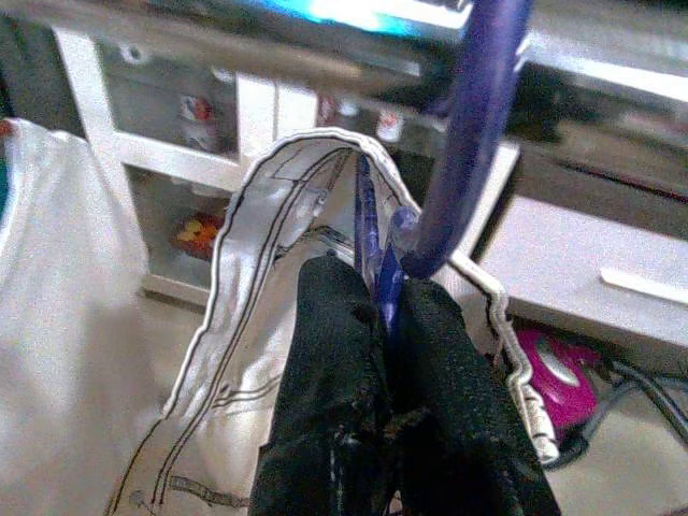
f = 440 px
The real-world distance between the point at (444, 392) and the point at (414, 288) is approximately 2 centimeters.
The point at (468, 372) has a depth from the camera of 6 centimeters.
The point at (339, 310) appears at a camera distance of 7 centimeters.
In the comparison between the point at (74, 81) and the point at (444, 392), the closer to the camera is the point at (444, 392).
